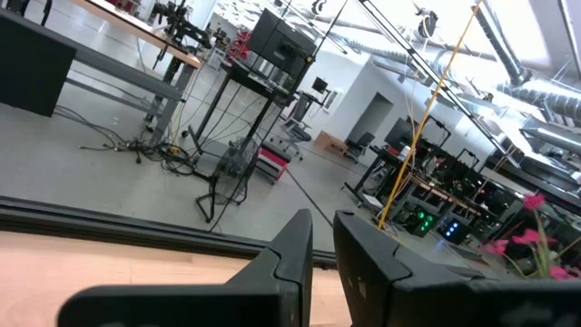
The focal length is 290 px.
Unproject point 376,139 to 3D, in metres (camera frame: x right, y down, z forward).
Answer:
(1.340, -0.439, 4.727)

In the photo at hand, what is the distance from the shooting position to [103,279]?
0.931 ft

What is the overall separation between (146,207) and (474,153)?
4664mm

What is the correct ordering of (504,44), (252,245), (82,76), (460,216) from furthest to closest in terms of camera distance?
1. (460,216)
2. (504,44)
3. (82,76)
4. (252,245)

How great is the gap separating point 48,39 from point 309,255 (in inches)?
93.61

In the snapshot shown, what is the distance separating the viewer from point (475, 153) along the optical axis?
4539 mm

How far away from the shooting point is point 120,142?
215.6cm

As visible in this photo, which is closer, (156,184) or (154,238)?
(154,238)

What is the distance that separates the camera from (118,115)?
2.48 meters

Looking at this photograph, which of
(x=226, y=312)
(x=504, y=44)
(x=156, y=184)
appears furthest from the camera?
(x=504, y=44)

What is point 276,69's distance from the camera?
8.682 ft

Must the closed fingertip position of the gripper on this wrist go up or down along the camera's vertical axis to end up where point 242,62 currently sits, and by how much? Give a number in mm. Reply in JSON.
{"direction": "up", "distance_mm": 924}

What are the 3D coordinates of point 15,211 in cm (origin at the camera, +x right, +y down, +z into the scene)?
(-27.2, 4.4, 28.5)

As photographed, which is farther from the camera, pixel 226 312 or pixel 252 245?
pixel 252 245

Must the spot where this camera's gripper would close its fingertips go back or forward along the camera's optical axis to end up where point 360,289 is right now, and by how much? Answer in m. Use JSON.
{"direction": "back", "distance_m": 0.033}

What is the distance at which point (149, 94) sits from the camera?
2.38m

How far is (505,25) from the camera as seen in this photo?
3.19 metres

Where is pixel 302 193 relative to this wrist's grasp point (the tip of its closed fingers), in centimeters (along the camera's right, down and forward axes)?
(10.4, 29.5, 329.8)

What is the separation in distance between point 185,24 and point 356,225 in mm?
2912

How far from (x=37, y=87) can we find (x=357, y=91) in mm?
3896

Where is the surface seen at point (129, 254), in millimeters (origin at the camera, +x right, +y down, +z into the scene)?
(-182, 98, 324)

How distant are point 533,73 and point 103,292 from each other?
488.0cm

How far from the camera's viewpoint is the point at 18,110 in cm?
183.8

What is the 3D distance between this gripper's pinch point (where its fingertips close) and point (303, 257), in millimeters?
40

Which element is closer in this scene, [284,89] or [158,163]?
[158,163]

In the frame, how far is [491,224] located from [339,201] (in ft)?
8.40

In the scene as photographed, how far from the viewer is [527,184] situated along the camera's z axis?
14.426 ft
